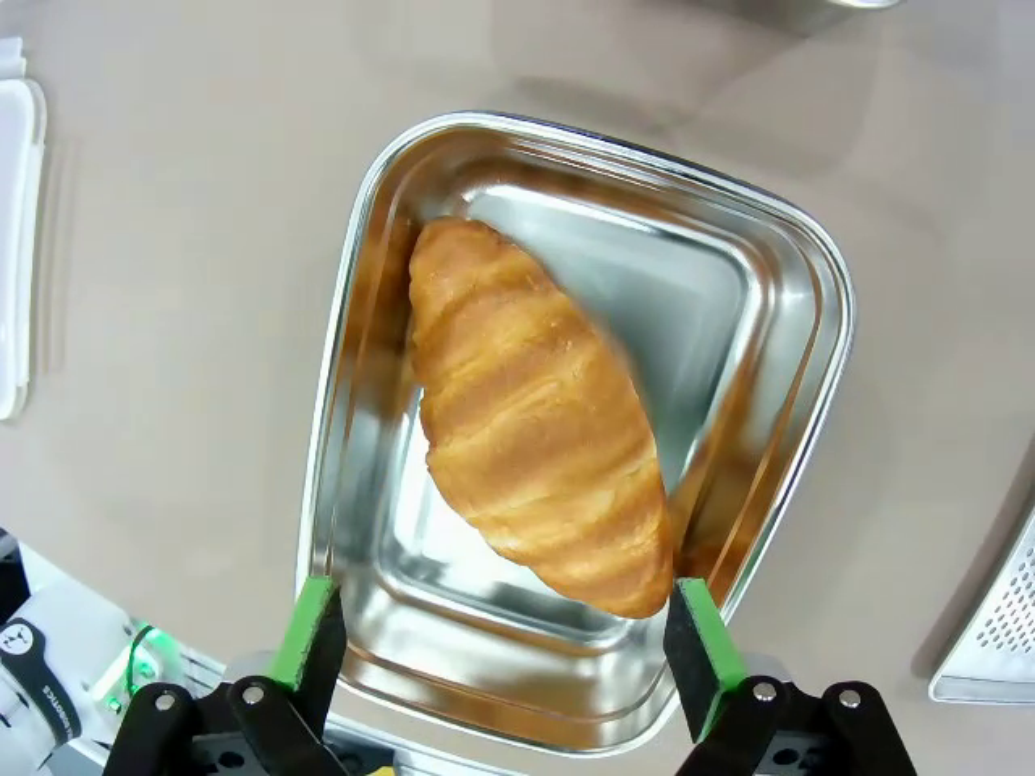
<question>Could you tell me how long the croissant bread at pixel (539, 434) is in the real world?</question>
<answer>Somewhere around 10.9 centimeters.</answer>
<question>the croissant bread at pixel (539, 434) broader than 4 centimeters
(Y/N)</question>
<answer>Y</answer>
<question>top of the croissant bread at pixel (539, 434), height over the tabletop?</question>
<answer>Its top is 4.6 centimeters up.</answer>
